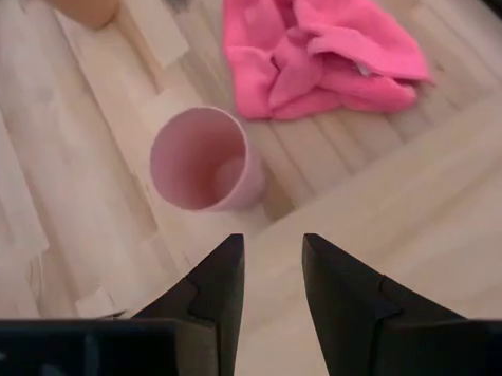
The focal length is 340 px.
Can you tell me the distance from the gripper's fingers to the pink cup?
9.0 in.
